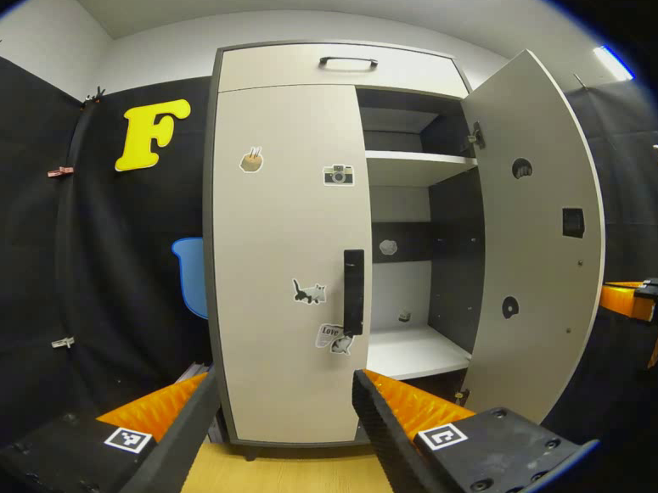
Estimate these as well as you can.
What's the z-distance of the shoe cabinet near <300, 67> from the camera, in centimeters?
Maybe 41.4 centimeters.
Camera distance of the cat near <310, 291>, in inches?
Depth: 16.5 inches.
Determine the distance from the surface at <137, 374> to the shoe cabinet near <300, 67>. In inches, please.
Around 48.3 inches.
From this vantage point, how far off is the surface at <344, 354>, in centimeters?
Roughly 42.5 centimeters.
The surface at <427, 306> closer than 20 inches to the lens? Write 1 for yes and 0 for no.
0
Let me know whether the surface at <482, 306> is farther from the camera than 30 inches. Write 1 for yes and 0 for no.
0
